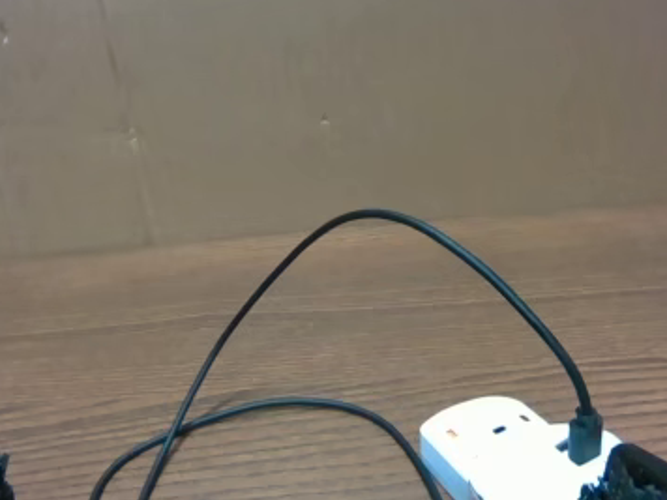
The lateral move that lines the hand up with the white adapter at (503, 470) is 83 mm right.
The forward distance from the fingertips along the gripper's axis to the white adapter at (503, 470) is 126 mm.
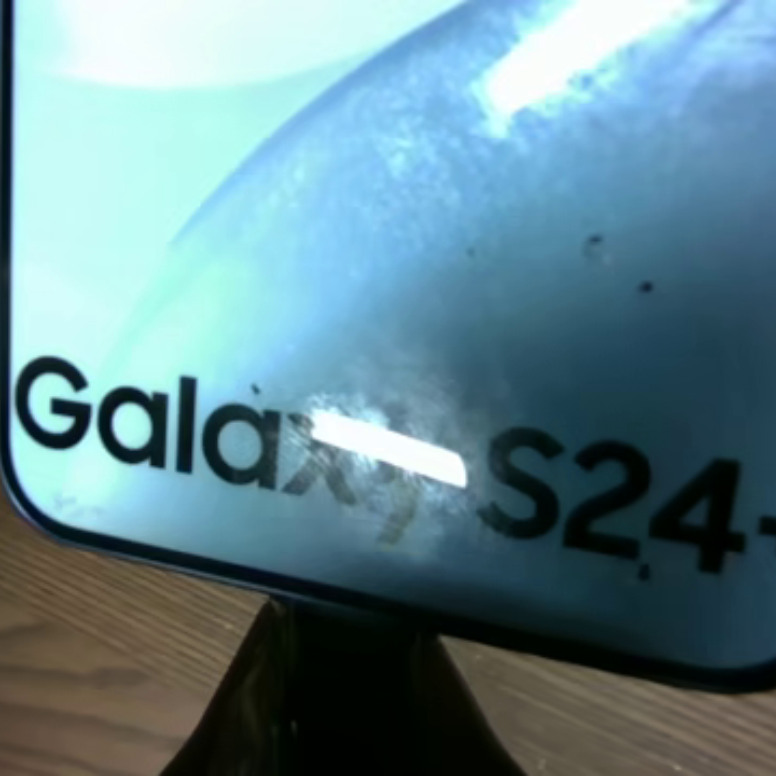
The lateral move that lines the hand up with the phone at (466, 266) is 8 mm right.
